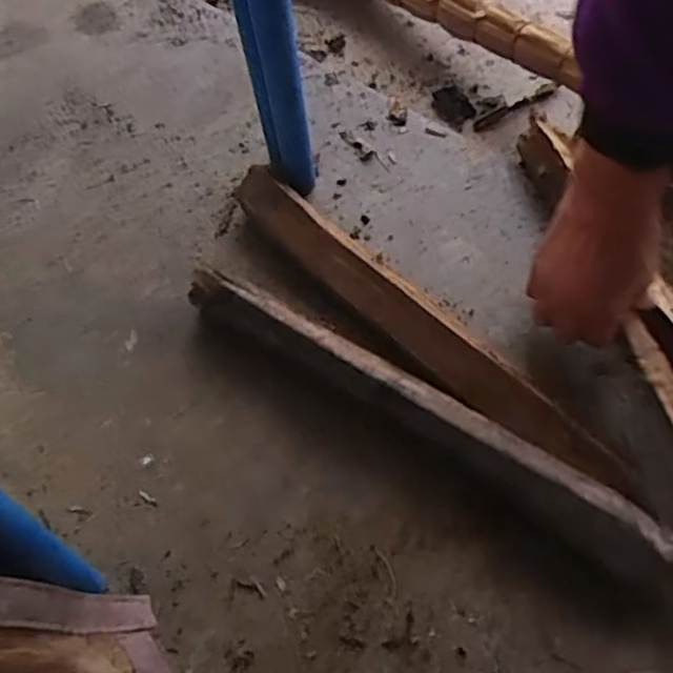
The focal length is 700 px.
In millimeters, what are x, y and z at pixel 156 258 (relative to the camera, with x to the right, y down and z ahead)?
(-150, -65, 582)

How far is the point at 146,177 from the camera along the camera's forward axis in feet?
2.015

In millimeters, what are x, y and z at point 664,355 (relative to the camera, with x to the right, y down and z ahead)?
(232, 14, 496)

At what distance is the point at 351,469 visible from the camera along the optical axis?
0.517m

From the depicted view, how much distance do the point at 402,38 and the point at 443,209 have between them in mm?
218

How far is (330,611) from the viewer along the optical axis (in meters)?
0.479

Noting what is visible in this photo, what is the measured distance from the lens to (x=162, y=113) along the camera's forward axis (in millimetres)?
643

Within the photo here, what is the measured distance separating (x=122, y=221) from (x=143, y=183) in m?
0.042

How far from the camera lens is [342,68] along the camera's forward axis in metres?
0.686

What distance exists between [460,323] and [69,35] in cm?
47.0

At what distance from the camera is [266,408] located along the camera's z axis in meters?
0.532

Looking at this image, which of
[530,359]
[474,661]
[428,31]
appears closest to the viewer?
[474,661]

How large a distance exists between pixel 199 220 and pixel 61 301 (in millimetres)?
130

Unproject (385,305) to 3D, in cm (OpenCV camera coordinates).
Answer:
(3.8, -2.4, 54.8)

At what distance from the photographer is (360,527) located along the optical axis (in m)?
0.501

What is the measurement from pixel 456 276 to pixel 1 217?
386 mm

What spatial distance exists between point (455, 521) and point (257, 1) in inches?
14.42

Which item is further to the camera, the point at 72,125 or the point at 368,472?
the point at 72,125

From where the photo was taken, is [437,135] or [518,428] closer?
[518,428]

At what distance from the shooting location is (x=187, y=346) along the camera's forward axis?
1.795 ft

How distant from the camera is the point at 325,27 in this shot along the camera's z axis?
2.328 ft

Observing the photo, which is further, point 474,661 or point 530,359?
point 530,359

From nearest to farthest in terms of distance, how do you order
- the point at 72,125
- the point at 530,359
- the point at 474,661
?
the point at 474,661
the point at 530,359
the point at 72,125
